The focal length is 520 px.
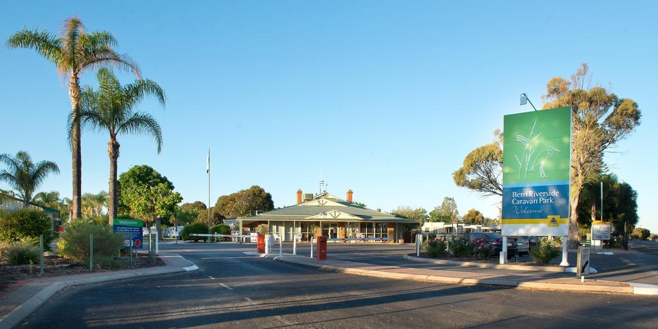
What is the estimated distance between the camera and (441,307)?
10.4 m

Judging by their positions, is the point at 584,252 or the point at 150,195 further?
the point at 150,195

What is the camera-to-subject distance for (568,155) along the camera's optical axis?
19.4 m

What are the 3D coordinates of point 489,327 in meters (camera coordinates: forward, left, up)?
(8.46, -2.61, -2.65)

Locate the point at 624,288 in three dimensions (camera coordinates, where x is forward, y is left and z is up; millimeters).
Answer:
(13102, -7465, -3121)

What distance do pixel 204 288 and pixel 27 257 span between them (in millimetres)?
7750

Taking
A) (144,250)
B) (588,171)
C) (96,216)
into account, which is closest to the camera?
(96,216)

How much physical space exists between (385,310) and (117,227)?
41.0ft

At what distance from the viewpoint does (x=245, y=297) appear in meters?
11.3

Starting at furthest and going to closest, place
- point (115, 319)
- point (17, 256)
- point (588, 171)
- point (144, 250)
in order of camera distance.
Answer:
point (588, 171) → point (144, 250) → point (17, 256) → point (115, 319)

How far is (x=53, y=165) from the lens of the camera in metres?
47.4

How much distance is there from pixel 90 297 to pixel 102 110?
1311 centimetres

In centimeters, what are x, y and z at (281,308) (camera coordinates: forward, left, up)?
(989, 90, -275)

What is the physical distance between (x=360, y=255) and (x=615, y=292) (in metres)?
15.6

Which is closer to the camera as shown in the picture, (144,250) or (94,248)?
(94,248)

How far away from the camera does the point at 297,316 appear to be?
913 cm

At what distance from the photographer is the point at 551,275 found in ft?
56.4

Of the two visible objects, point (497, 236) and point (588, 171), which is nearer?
point (497, 236)

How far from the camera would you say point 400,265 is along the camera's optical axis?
20.6 m

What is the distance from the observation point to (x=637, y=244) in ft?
192

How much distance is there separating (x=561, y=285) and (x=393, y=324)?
726cm

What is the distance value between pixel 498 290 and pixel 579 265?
326 centimetres

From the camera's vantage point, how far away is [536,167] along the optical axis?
66.3 ft
